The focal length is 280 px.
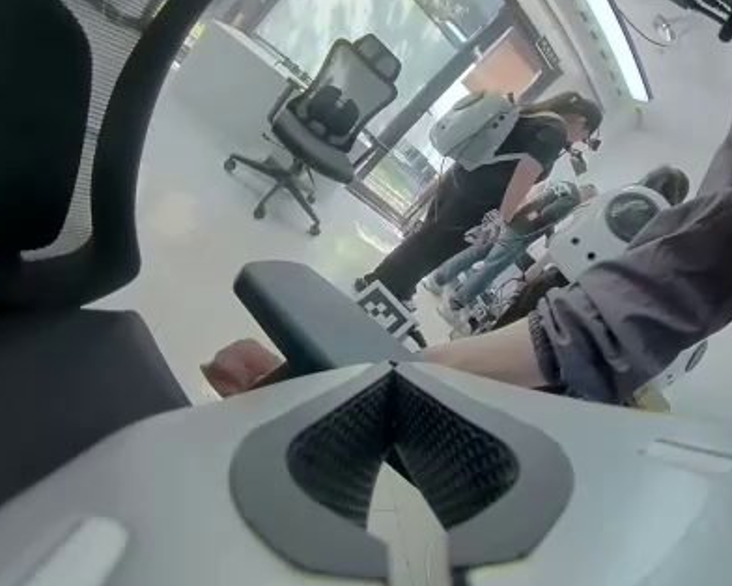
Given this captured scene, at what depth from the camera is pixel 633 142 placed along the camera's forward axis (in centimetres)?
185.8

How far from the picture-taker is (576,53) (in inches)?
64.74

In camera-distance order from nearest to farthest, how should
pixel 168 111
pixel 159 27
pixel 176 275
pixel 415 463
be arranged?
pixel 415 463 < pixel 159 27 < pixel 176 275 < pixel 168 111

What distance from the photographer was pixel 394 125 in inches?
95.10

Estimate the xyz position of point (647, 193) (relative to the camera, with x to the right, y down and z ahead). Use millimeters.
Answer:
(871, -259, 592)

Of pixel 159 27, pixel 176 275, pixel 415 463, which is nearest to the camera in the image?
pixel 415 463

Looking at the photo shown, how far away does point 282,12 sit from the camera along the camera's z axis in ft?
5.341

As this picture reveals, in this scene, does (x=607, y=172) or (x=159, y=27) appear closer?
(x=159, y=27)

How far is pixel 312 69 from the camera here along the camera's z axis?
199.9cm

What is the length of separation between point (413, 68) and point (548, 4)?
1470mm

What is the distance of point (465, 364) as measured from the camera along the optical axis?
279mm

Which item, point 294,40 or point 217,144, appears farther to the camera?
point 294,40

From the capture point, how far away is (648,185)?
2.360 ft

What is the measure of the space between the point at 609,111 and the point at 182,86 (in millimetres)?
4066

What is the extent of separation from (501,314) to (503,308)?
5.4cm

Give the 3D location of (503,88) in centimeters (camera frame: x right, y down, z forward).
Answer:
(141.4, -206.1, 218.7)

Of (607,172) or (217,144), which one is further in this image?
(607,172)

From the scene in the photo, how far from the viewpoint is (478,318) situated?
1278 mm

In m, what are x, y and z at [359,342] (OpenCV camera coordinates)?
(-0.005, 0.035, 0.204)

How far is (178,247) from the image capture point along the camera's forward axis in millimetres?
910

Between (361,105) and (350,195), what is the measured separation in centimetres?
121.9

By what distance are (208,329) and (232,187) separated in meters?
0.876

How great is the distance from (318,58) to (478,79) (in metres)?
1.604
